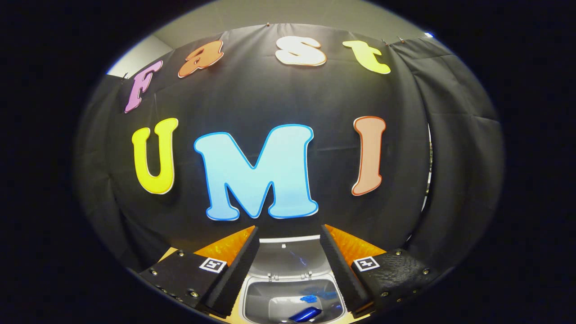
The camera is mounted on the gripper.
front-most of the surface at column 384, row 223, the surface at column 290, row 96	The surface at column 290, row 96
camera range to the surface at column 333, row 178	41.2 centimeters
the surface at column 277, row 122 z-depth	37.0 centimeters
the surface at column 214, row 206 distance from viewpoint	38.8 centimeters
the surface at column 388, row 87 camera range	39.1 centimeters
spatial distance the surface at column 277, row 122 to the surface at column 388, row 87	48.6 centimeters
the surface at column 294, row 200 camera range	38.9 centimeters
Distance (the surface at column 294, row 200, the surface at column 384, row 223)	48.1 centimeters
